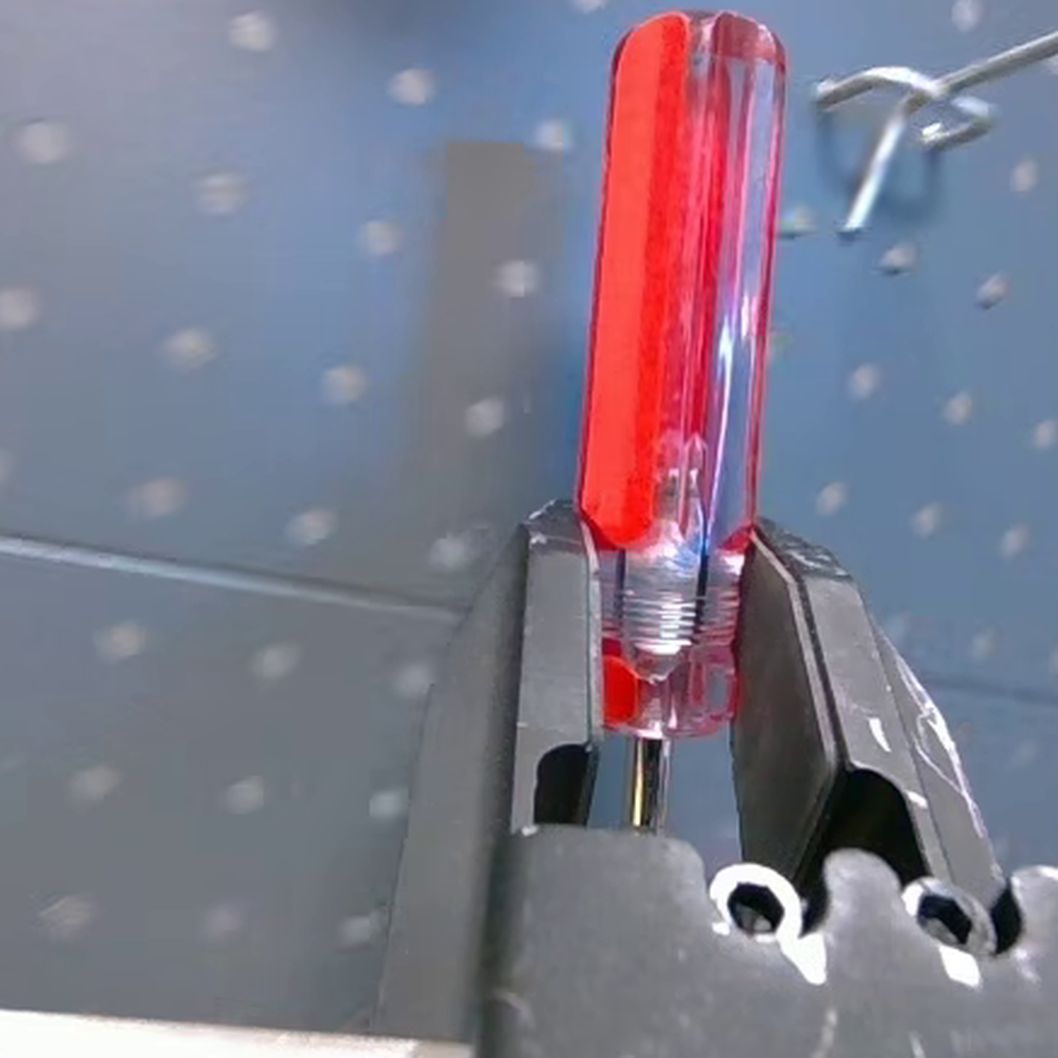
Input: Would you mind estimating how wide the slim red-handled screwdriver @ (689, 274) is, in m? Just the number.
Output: 0.022
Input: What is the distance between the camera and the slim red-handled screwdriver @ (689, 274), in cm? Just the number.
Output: 11.3
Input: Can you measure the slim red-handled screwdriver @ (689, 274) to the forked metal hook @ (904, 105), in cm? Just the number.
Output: 10.2
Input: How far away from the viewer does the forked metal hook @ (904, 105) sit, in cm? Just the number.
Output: 18.5
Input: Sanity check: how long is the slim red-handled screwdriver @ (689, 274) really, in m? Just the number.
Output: 0.087
